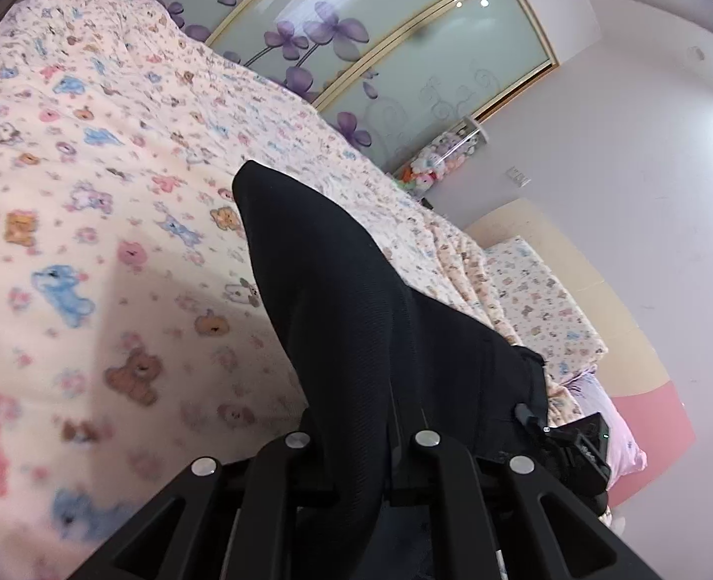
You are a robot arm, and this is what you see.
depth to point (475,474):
0.063m
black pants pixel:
(345,298)
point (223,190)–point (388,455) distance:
0.311m
